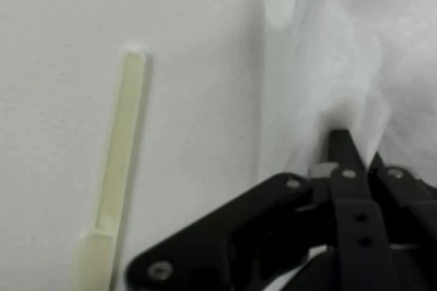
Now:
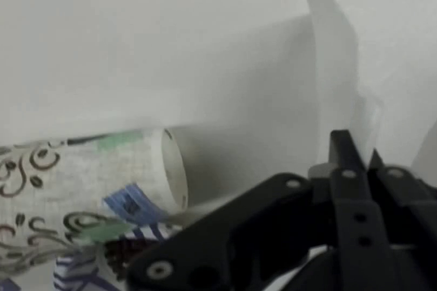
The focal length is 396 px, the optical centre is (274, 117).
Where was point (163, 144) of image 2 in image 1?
out of view
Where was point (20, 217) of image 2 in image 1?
out of view
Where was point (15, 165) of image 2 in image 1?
out of view
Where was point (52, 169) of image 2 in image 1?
out of view
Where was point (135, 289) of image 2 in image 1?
on the gripper
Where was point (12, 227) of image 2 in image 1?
out of view
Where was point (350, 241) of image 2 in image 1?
on the gripper
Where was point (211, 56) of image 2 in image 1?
hidden
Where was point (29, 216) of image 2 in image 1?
out of view
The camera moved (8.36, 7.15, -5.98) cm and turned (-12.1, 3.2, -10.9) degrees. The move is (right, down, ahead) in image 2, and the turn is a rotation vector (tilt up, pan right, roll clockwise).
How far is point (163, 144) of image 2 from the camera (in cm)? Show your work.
Match in image 1: out of view, so can't triangulate
Depth ~ 25.7 cm
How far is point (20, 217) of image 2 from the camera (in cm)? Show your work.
Match in image 1: out of view, so can't triangulate
Depth ~ 22.8 cm
